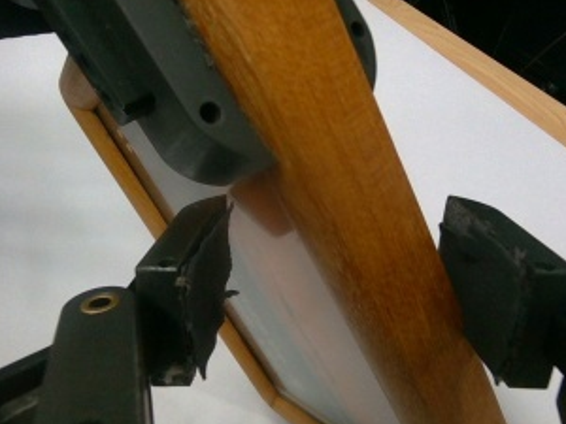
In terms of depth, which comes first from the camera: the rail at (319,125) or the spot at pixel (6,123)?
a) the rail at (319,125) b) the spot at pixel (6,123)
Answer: a) the rail at (319,125)
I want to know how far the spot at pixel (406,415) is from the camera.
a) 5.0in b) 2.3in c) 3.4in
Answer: c) 3.4in
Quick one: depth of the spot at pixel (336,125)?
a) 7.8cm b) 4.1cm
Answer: a) 7.8cm
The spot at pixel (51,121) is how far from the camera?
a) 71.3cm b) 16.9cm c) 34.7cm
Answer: c) 34.7cm
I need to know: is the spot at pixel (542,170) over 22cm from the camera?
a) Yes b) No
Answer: a) Yes
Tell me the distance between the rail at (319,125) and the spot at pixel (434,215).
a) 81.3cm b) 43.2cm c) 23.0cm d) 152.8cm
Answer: c) 23.0cm
